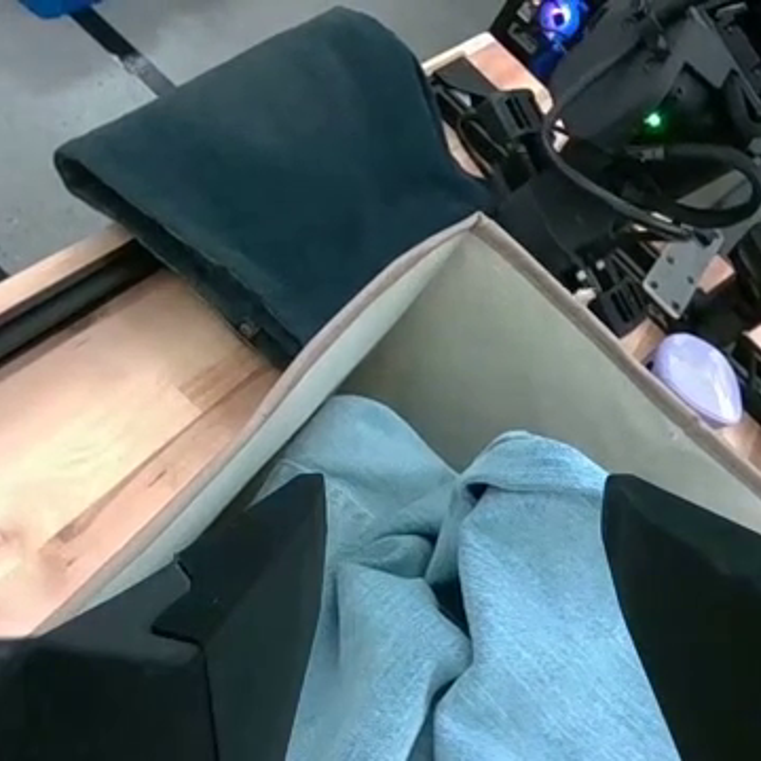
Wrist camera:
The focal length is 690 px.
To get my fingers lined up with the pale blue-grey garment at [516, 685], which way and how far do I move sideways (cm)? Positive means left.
-2.7

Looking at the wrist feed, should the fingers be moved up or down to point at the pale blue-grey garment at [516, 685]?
down

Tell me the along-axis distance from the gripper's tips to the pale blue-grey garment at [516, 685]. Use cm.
7.5

